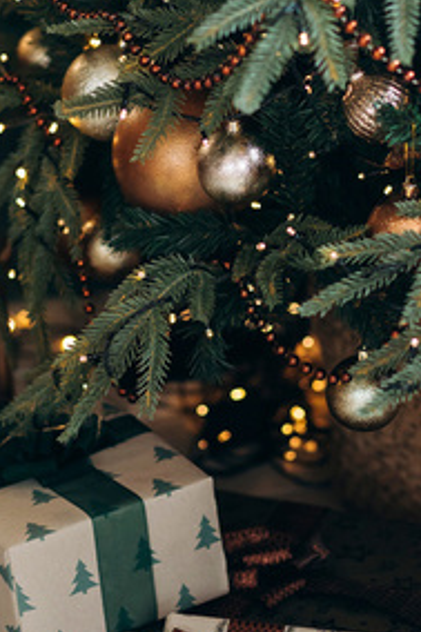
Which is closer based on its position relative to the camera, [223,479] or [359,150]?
[359,150]

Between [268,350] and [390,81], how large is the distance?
52 cm

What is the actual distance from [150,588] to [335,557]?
7.6 inches

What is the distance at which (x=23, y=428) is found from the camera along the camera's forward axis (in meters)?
1.25

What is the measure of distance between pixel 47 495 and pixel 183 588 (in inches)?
5.6

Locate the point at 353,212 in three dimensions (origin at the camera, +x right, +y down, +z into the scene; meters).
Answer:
(0.13, -0.09, 1.26)

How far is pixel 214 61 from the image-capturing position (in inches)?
46.2

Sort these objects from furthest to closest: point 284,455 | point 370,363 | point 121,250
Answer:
point 284,455 → point 121,250 → point 370,363

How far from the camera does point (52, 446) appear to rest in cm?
126

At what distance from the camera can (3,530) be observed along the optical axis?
1.16 m

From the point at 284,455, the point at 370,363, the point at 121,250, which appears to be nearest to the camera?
the point at 370,363

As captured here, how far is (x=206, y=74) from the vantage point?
46.3 inches

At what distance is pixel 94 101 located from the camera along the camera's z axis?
121 centimetres

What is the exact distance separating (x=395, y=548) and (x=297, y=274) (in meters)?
0.28

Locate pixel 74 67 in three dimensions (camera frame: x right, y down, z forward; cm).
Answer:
(-13, -23, 128)

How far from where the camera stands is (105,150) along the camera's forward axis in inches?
55.3

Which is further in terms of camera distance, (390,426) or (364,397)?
(390,426)

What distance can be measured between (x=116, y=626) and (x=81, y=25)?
0.52 metres

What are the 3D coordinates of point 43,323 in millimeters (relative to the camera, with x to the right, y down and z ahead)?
(-167, 7, 1397)

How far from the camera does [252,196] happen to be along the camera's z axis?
3.88ft

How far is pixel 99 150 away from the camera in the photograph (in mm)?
1408

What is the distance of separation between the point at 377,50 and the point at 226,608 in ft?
1.65
